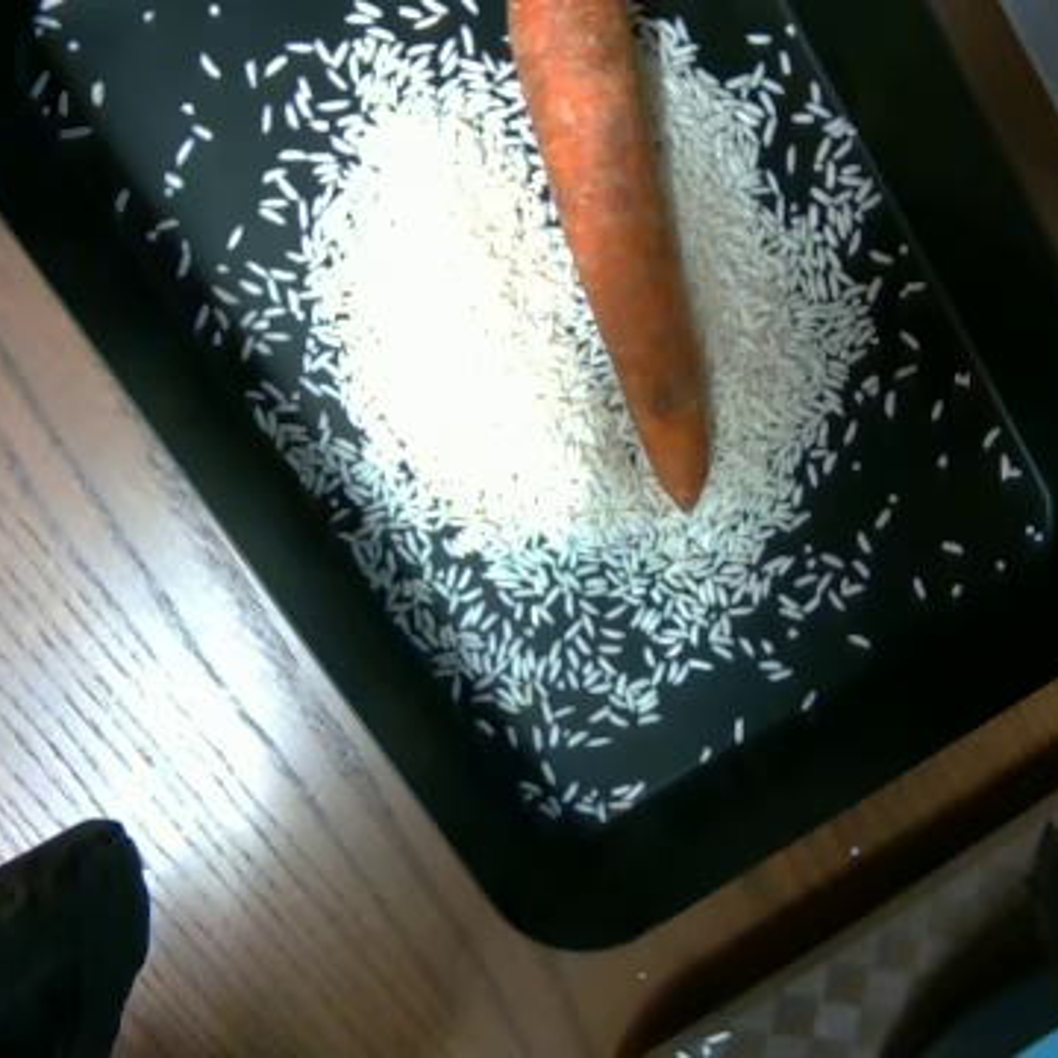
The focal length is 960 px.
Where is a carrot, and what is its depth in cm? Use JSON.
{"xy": [574, 48], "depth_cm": 20.4}
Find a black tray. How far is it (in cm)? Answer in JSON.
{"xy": [589, 880], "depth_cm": 25.2}
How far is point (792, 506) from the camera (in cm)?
25.2
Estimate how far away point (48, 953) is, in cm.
8.0
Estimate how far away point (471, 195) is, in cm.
23.3
